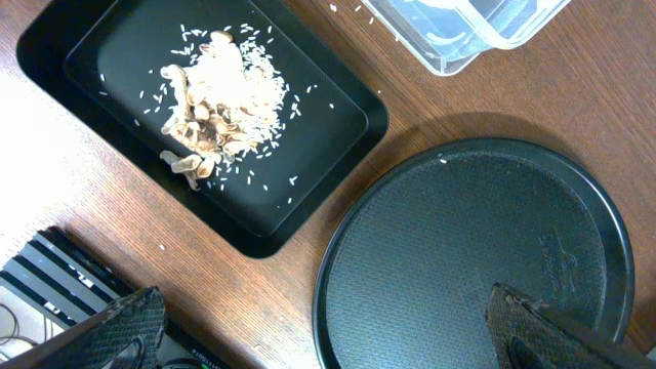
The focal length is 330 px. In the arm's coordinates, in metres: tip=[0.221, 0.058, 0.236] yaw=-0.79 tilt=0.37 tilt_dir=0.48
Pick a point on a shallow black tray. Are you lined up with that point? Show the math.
Shallow black tray: pixel (108, 37)
Going straight down, the gripper lands at: (300, 192)
Error right in the image: about -0.178 m
Error up in the image: about 0.144 m
Image right, in the arm's axes = (cos(yaw), sin(yaw)) = (cos(-0.79), sin(-0.79)) = (0.704, -0.710)
Image up, in the arm's axes = (-sin(yaw), cos(yaw)) = (0.710, 0.704)
Move = error right * image right + error up * image up = -0.178 * (0.704, -0.710) + 0.144 * (0.710, 0.704) = (-0.023, 0.228) m
New position = tip + move = (0.221, 0.058) + (-0.023, 0.228) = (0.198, 0.286) m
Length of the move = sqrt((-0.023)^2 + 0.228^2) = 0.229 m
Lined up (within 0.02 m)? 0.229 >= 0.02, so no
